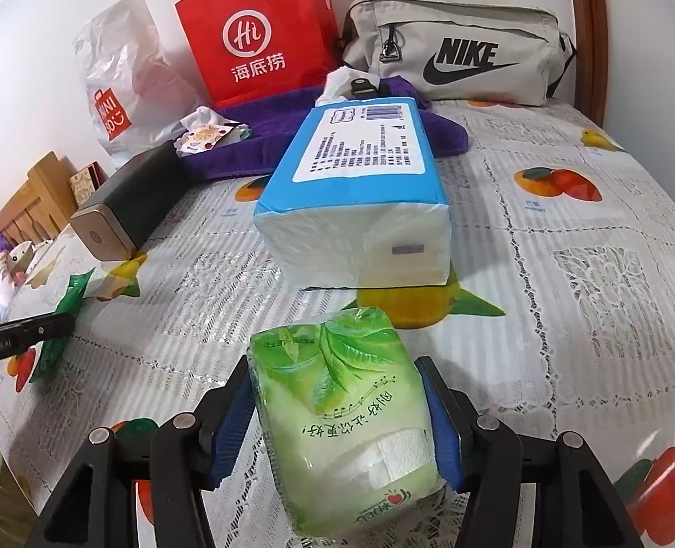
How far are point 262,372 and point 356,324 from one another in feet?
0.13

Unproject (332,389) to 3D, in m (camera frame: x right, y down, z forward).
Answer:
(-0.002, 0.038, 0.096)

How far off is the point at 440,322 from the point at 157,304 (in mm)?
185

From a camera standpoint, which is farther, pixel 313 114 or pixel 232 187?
pixel 232 187

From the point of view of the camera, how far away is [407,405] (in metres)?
0.09

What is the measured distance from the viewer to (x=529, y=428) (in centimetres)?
9.3

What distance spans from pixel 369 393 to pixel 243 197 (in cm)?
22.4

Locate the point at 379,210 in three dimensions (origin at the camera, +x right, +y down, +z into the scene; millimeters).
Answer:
(17, -27, 125)

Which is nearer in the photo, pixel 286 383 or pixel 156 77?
pixel 286 383

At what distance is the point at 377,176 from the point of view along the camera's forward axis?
0.13 m

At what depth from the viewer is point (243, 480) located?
102 millimetres

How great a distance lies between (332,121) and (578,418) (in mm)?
224

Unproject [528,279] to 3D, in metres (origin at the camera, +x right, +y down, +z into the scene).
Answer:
(0.105, 0.002, 0.145)

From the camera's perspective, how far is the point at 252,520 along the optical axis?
0.09 m

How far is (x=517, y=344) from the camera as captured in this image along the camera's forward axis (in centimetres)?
12.1

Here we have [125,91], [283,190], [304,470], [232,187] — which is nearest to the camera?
[304,470]

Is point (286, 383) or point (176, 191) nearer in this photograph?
point (286, 383)

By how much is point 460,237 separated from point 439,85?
1.041 feet

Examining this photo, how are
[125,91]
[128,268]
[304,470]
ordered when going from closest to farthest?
[304,470] < [128,268] < [125,91]

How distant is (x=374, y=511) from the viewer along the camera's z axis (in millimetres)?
70

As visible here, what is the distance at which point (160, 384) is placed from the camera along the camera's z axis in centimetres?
14.4

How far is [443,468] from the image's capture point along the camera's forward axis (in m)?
0.07

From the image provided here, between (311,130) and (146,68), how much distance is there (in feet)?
1.43
